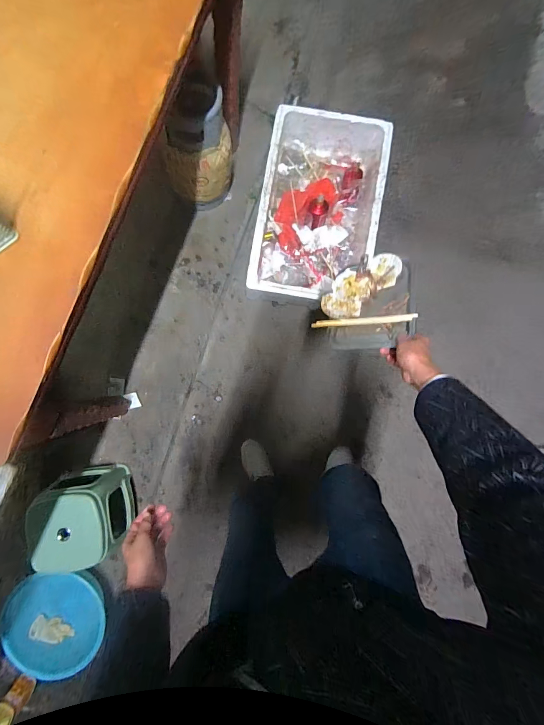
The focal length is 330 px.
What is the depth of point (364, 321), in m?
0.759
